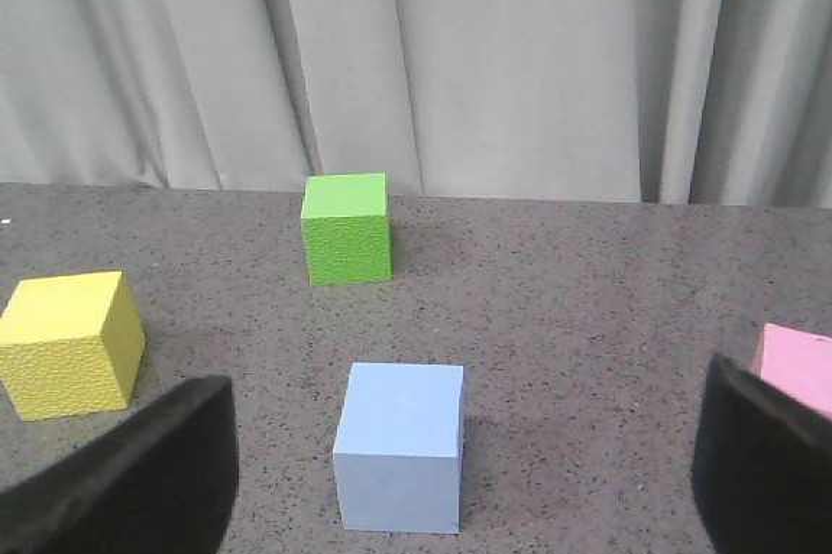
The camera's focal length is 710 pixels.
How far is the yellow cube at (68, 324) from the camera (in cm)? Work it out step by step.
Actual span ~ 8.3 cm
Opposite edges: (64, 277), (77, 412)
Apparent span = sqrt((77 - 64)**2 + (412 - 277)**2) = 136 px
Distance from the camera = focal length * actual span / apparent span = 710 * 8.3 / 136 = 43.3 cm
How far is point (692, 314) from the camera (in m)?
0.509
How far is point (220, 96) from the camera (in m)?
0.599
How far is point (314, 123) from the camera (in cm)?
59.9
